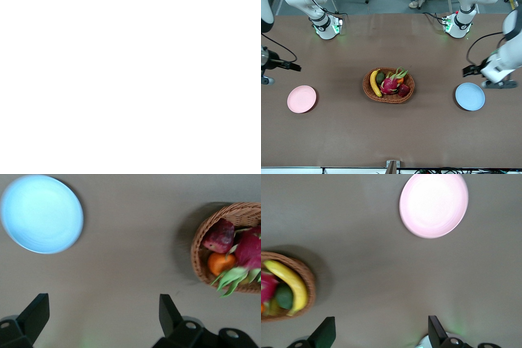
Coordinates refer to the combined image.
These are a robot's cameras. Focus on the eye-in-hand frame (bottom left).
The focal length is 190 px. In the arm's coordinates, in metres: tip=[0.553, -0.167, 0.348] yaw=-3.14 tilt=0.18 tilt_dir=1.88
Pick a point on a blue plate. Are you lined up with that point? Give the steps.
Blue plate: at (41, 214)
Spot straight below the gripper: (104, 223)
Offset right in the picture: about -0.161 m
Offset up in the picture: about 0.030 m
Picture right, in the arm's axes = (cos(yaw), sin(yaw)) = (cos(-3.14), sin(-3.14)) = (-1.000, -0.002)
Picture up, in the arm's axes = (-sin(yaw), cos(yaw)) = (0.002, -1.000)
Move = offset right * picture right + offset up * picture up = -0.161 * (-1.000, -0.002) + 0.030 * (0.002, -1.000) = (0.161, -0.030) m
Goal = tip + move = (0.553, -0.167) + (0.161, -0.030) = (0.714, -0.197) m
Length of the move = sqrt(0.161^2 + (-0.030)^2) = 0.164 m
Lined up (within 0.02 m)? 0.164 >= 0.02, so no
